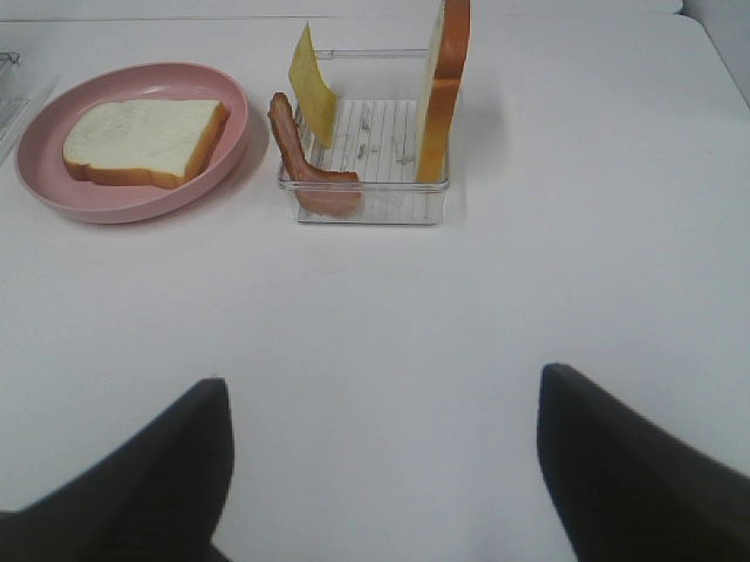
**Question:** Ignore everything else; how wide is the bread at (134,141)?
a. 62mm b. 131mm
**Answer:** b.

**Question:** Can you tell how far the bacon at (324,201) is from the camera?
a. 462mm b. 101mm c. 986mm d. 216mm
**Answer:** a.

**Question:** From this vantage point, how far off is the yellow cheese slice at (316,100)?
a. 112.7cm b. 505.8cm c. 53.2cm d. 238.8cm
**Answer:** c.

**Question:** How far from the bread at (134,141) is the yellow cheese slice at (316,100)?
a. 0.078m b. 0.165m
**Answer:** b.

